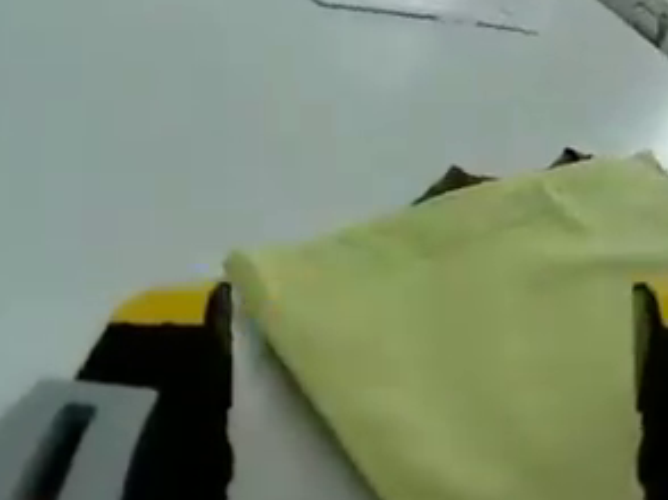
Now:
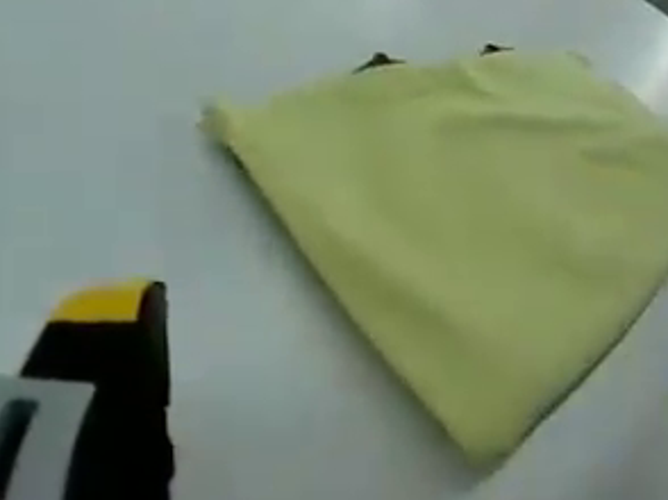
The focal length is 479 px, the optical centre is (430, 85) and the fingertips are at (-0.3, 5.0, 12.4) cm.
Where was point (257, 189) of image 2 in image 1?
[282, 363]
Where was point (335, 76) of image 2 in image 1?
[396, 206]
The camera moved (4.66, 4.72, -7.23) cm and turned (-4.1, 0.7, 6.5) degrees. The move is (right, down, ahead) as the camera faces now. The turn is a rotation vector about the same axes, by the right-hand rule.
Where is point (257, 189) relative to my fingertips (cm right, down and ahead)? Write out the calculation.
In image 1: (282, 363)
Lens distortion: too large to triangulate
Depth by eye: about 20.7 cm
Right of the camera: about -7.9 cm
Down from the camera: about 4.8 cm
Offset = (right, down, depth) - fingertips = (-7.9, 4.8, 20.7) - (-0.3, 5.0, 12.4) = (-7.6, -0.2, 8.3) cm
Between the fingers? no
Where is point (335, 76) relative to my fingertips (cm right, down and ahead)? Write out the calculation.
In image 1: (396, 206)
Lens distortion: small
With the camera's turn undone = (396, 206) rotated by (4.1, -0.7, -6.5) degrees = (402, 174)
Disparity in y = 174 - 76 = 98 px
Pixels from centre = 174 - 85 = 89 px
Depth = (focal length * move down - pixels from centre * move ahead) / disparity = (479 * 4.72 - 89 * (-7.23)) / 98 = (2260.88 - (-643.47)) / 98 = 2904.35 / 98 = 29.6 cm
Right of the camera = (x - centre x) * depth / focal length = (335 - 430) * 29.6 / 479 = -5.9 cm
Down from the camera = (y - centre y) * depth / focal length = (76 - 85) * 29.6 / 479 = -0.6 cm
Offset = (right, down, depth) - fingertips = (-5.9, -0.6, 29.6) - (-0.3, 5.0, 12.4) = (-5.6, -5.6, 17.2) cm
Between the fingers? no
